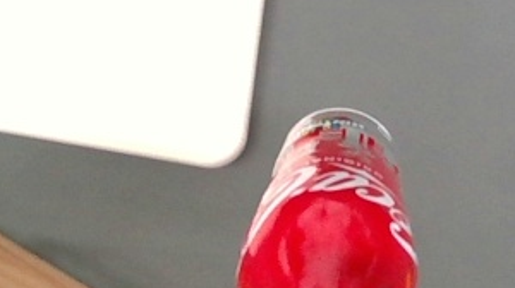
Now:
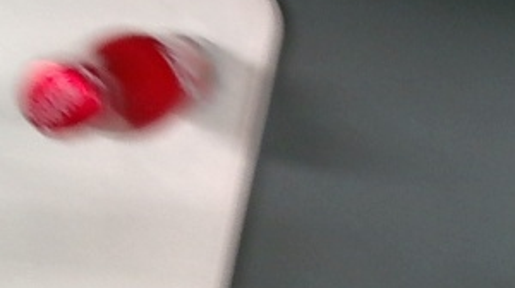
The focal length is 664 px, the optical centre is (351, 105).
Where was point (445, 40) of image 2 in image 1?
out of view
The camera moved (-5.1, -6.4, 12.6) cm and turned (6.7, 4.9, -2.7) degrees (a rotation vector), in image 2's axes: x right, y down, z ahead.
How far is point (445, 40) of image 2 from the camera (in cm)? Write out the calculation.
Same point in image 1: out of view, so can't triangulate
Depth ≈ 42.6 cm
